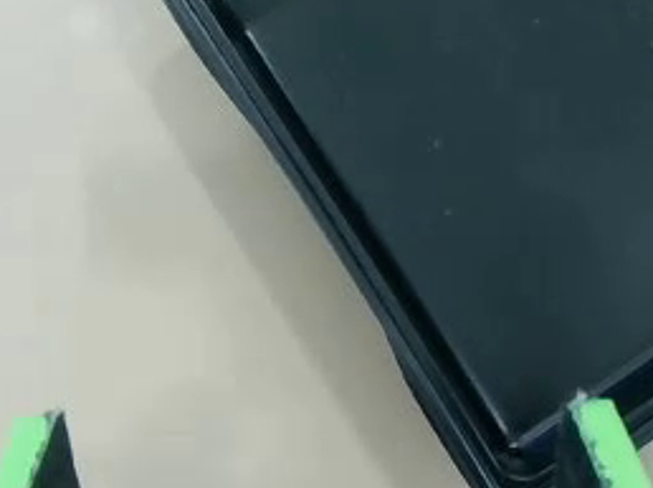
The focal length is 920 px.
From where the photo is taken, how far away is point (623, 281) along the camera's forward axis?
254 millimetres

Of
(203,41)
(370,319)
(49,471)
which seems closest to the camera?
(49,471)

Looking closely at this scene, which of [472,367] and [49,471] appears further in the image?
[472,367]

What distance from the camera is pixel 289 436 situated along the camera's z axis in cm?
26.4

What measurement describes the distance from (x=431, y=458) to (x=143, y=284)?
0.327 feet

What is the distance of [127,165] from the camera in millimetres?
275

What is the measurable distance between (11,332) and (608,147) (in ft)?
0.63

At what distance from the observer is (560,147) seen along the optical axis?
259 millimetres

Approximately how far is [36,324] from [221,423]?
66 millimetres

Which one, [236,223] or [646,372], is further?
[236,223]

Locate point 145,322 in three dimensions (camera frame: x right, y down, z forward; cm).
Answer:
(-5.4, 2.4, 27.1)

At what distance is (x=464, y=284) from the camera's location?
0.850 ft

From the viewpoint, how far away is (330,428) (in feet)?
0.86

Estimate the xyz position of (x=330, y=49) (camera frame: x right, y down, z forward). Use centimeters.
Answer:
(0.1, -5.8, 26.9)

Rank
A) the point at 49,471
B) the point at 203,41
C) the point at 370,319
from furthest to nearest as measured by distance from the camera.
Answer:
the point at 370,319 > the point at 203,41 > the point at 49,471

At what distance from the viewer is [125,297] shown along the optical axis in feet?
0.89

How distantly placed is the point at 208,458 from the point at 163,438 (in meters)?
0.01

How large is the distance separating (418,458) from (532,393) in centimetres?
3.8

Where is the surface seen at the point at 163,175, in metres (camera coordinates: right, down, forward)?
(-0.050, -0.020, 0.274)

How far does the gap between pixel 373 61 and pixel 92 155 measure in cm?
9.1

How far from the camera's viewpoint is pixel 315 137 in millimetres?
267

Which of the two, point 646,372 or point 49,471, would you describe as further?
point 646,372

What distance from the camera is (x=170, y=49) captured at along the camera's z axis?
276 millimetres
